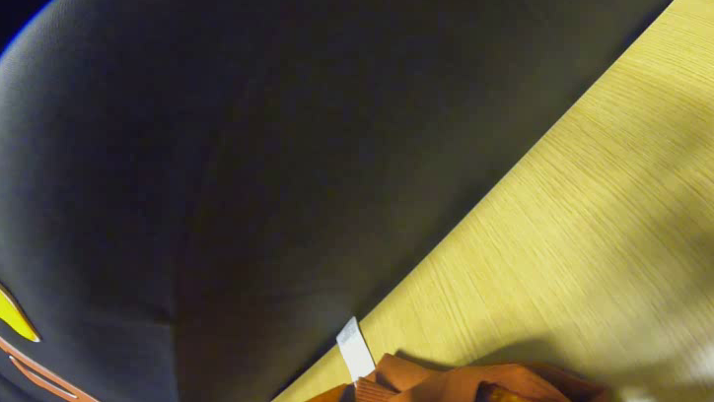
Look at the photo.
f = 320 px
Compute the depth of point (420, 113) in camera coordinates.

Around 6.6 in.

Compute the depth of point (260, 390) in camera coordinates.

Around 15.3 in.

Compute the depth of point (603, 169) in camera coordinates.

Around 6.5 in.

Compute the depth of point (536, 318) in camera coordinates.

Around 6.5 in.

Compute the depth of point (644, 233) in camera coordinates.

Around 4.9 in.

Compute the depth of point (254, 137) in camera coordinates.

Around 5.6 in.

